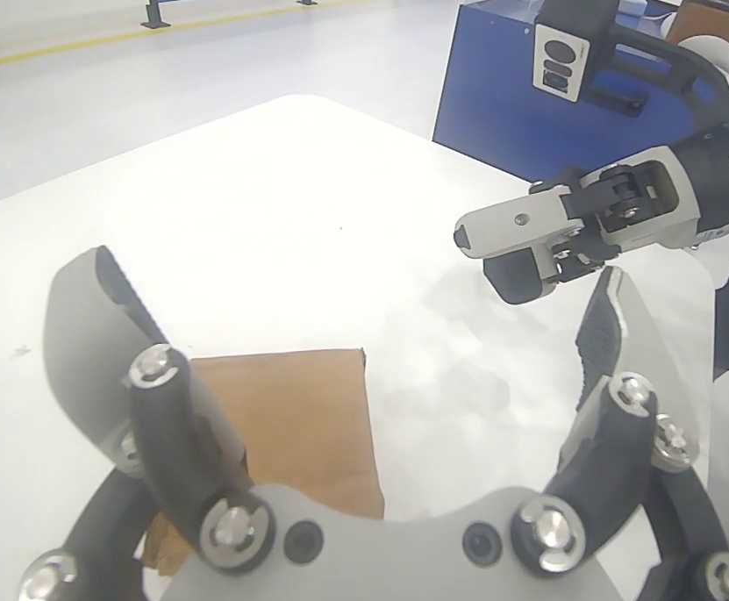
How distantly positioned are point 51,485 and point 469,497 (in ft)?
0.755

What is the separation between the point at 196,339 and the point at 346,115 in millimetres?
403

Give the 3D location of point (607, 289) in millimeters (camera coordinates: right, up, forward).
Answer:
(64, 3, 106)

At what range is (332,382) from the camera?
203 millimetres

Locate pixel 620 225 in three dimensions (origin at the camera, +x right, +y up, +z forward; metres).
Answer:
(0.130, 0.037, 0.199)

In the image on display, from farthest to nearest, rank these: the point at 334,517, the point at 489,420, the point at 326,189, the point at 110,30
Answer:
the point at 110,30 > the point at 326,189 > the point at 489,420 > the point at 334,517

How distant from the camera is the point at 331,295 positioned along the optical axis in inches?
13.70

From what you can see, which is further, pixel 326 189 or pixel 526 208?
pixel 326 189

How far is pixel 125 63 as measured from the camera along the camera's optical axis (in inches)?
90.83

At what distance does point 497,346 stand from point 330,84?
244.4 cm

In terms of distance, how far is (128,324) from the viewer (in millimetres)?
83

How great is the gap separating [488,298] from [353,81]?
8.120ft

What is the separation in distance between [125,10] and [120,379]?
11.431 feet

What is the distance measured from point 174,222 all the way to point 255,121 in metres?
0.216

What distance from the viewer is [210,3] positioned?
289.3 cm

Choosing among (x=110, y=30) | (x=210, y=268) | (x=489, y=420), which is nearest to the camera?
(x=489, y=420)

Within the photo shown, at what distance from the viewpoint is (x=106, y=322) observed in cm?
8.2

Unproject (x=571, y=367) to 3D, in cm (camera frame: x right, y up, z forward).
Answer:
(15.9, -5.2, 31.7)

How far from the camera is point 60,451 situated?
25.2cm

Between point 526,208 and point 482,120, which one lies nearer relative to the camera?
point 526,208

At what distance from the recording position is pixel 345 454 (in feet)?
0.590

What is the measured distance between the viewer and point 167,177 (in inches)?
17.13

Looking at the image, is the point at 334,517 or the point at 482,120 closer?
the point at 334,517
